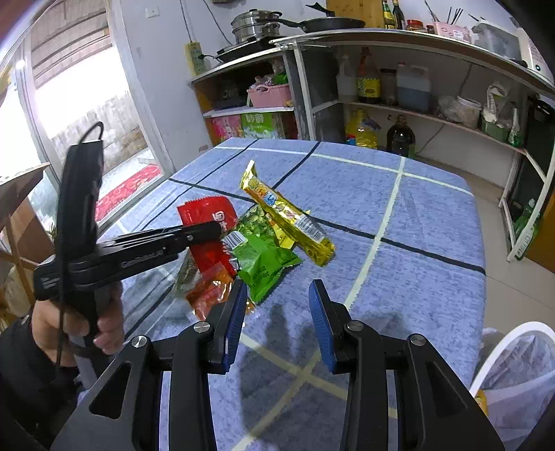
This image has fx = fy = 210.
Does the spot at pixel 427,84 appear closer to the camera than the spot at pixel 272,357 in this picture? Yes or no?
No.
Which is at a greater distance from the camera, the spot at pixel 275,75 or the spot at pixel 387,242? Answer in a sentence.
The spot at pixel 275,75 is the more distant one.
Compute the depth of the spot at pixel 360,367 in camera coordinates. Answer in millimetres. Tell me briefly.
Approximately 55 millimeters.
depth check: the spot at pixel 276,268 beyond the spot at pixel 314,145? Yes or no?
No.
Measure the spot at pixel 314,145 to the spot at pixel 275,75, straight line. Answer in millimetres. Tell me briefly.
About 597 millimeters.
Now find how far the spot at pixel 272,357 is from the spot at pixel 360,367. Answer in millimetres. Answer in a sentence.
I'd say 113 millimeters.
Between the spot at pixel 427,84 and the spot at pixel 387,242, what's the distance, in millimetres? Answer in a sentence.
It comes to 874 millimeters.
